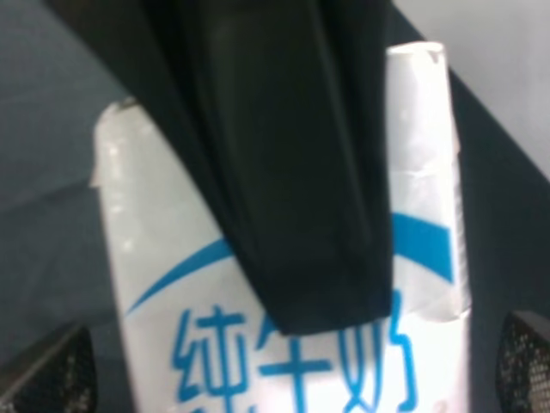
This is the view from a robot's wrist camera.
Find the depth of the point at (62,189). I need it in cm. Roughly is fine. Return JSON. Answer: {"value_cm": 42}
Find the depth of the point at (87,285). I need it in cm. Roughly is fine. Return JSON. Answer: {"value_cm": 39}
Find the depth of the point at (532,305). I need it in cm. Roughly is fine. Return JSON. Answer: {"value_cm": 47}
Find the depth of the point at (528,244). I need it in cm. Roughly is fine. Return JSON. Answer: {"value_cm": 50}
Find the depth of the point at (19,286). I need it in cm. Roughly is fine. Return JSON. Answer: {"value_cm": 38}
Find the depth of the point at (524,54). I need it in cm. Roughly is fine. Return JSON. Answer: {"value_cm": 53}
